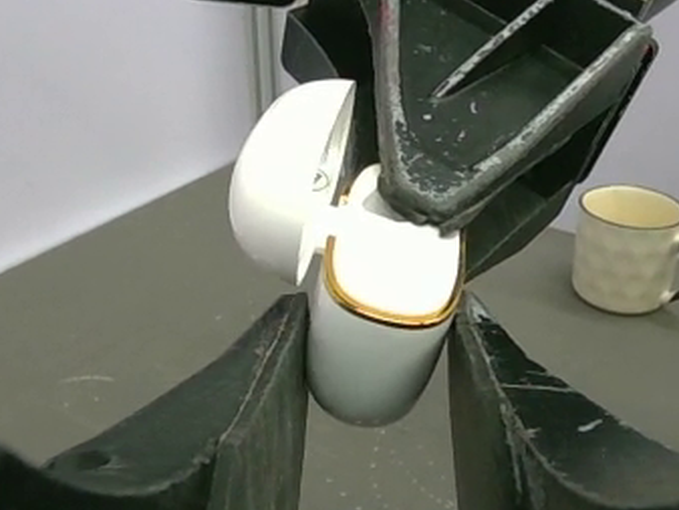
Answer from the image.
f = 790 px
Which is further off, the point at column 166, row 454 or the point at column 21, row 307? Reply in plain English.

Of the two, the point at column 166, row 454 and the point at column 21, row 307, the farther is the point at column 21, row 307.

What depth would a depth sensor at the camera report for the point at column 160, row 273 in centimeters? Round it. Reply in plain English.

Measured from the camera, the point at column 160, row 273 is 75 cm away.

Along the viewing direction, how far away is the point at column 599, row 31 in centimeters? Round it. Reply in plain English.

In camera coordinates, the point at column 599, row 31 has a depth of 18 cm.

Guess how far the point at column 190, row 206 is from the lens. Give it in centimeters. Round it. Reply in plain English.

The point at column 190, row 206 lies at roughly 89 cm from the camera.

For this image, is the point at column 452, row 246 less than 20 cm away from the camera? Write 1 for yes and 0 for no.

1

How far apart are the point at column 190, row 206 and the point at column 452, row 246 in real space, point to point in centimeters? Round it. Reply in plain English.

In the real scene, the point at column 190, row 206 and the point at column 452, row 246 are separated by 79 cm, point to point.

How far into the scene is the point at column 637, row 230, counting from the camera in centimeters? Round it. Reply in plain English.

The estimated depth of the point at column 637, row 230 from the camera is 63 cm.

